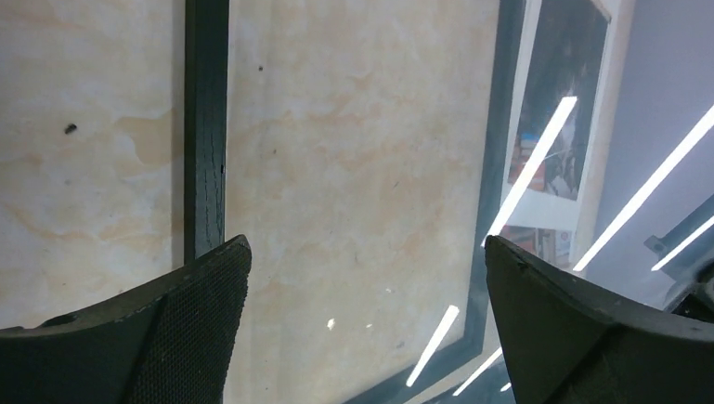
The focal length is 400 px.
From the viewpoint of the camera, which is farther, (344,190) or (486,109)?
(486,109)

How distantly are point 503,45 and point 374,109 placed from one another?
0.671ft

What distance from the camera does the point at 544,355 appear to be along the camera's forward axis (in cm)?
9.7

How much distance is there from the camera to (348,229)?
12.31 inches

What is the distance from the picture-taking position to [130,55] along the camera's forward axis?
0.636 ft

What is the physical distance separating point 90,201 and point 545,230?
22.02 inches

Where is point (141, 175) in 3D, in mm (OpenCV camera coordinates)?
(-110, -13, 207)

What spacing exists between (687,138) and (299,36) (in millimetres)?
768

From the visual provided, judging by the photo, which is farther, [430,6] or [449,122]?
[449,122]

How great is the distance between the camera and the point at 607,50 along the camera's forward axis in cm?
63.6

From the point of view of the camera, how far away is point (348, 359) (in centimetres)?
33.8

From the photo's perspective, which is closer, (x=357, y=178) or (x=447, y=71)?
(x=357, y=178)

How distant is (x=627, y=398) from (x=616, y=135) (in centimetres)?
80.8

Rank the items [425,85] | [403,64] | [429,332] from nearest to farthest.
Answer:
[403,64], [425,85], [429,332]

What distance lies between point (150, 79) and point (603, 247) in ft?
2.781

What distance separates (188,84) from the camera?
21.3cm

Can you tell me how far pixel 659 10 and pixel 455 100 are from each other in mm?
645

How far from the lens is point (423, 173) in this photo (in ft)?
1.196

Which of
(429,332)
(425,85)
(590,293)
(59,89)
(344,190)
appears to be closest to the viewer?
(590,293)

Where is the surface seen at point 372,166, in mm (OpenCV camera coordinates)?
(13, -28, 319)

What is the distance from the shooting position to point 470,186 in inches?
16.56

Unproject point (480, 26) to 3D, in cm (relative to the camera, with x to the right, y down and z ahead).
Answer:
(12.2, -17.3, 38.7)

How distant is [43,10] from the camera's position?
170 millimetres
